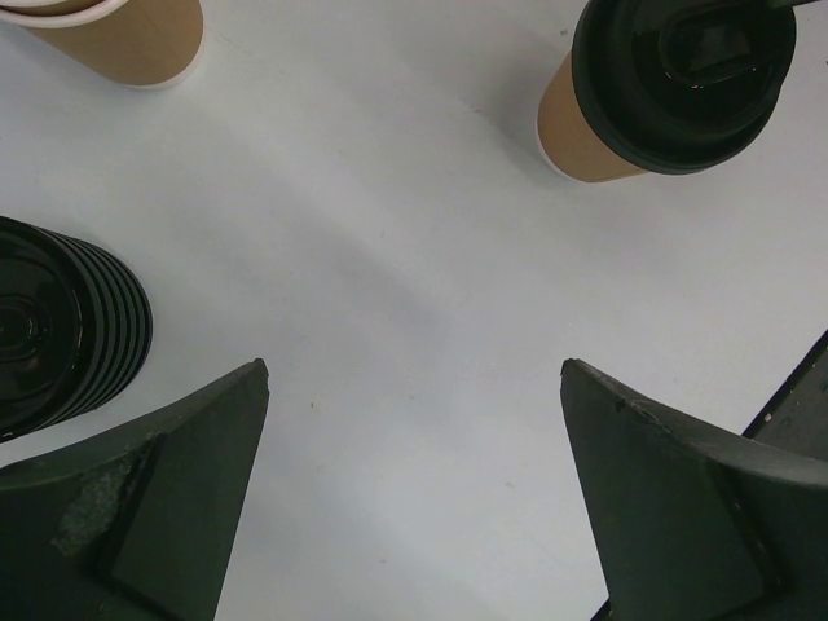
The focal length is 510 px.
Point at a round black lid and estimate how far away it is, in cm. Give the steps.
Position in the image: (44, 307)
Opposite edges: (45, 236), (45, 418)
Apparent size = 418 − 236 = 182 px
Actual size ≈ 7.0 cm
Depth = focal length × actual size ÷ apparent size = 510 × 7.0 ÷ 182 = 19.6 cm
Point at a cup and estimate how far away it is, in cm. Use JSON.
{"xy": [665, 87], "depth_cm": 18.8}
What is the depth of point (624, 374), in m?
0.299
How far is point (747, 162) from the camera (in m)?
0.303
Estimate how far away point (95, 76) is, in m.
0.259
